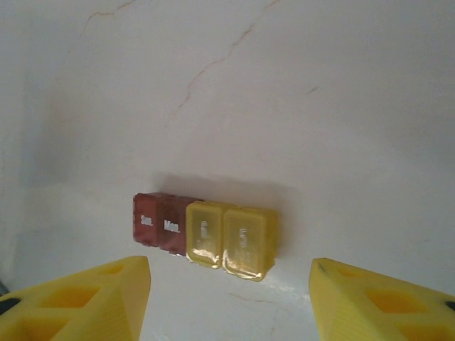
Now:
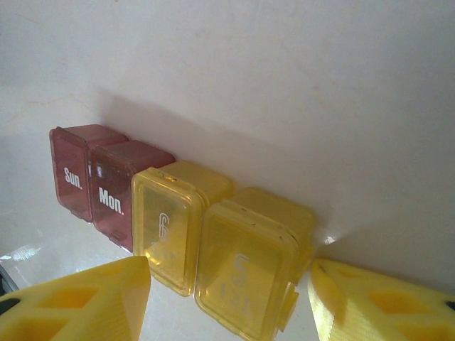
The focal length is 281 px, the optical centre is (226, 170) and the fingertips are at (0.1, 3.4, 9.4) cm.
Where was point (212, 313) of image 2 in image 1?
[233, 272]
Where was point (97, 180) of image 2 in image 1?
[163, 216]
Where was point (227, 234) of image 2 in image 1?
[235, 222]
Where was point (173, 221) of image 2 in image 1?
[209, 223]
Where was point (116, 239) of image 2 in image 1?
[174, 250]
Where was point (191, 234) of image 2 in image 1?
[219, 228]
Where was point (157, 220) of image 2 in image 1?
[200, 226]
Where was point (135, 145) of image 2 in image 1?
[180, 197]
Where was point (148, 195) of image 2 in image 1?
[195, 214]
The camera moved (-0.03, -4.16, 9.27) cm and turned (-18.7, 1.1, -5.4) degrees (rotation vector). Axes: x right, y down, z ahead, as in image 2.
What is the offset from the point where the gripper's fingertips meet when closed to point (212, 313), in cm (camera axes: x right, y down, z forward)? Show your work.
Match in image 1: (233, 272)
Lens distortion: small
Corrected for the turn = (233, 272) rotated by (18.7, -1.1, 5.4) degrees = (222, 176)
Disparity in y = 176 − 313 = -137 px
Pixels from centre = 176 − 170 = 6 px
Depth = (focal length × move down − pixels from centre × move ahead) / disparity = (281 × (-4.16) − 6 × 9.27) / (-137) = (-1168.96 − 55.62) / (-137) = -1224.58 / (-137) = 8.9 cm
Right of the camera = (x − centre x) × depth / focal length = (212 − 226) × 8.9 / 281 = -0.4 cm
Down from the camera = (y − centre y) × depth / focal length = (313 − 170) × 8.9 / 281 = 4.5 cm
From the fingertips = (right, down, depth) − fingertips = (-0.4, 4.5, 8.9) − (0.1, 3.4, 9.4) = (-0.5, 1.1, -0.5) cm
Would closing now pinch that exact spot? yes
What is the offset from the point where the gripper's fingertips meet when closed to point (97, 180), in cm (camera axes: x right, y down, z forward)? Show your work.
Match in image 1: (163, 216)
Lens distortion: small
Corrected for the turn = (163, 216) rotated by (18.7, -1.1, 5.4) degrees = (157, 117)
Disparity in y = 117 − 180 = -63 px
Pixels from centre = 117 − 170 = -53 px
Depth = (focal length × move down − pixels from centre × move ahead) / disparity = (281 × (-4.16) − (-53) × 9.27) / (-63) = (-1168.96 − (-491.31)) / (-63) = -677.65 / (-63) = 10.8 cm
Right of the camera = (x − centre x) × depth / focal length = (97 − 226) × 10.8 / 281 = -5.0 cm
Down from the camera = (y − centre y) × depth / focal length = (180 − 170) × 10.8 / 281 = 0.4 cm
From the fingertips = (right, down, depth) − fingertips = (-5.0, 0.4, 10.8) − (0.1, 3.4, 9.4) = (-5.1, -3.0, 1.4) cm
Would closing now pinch that exact spot? no
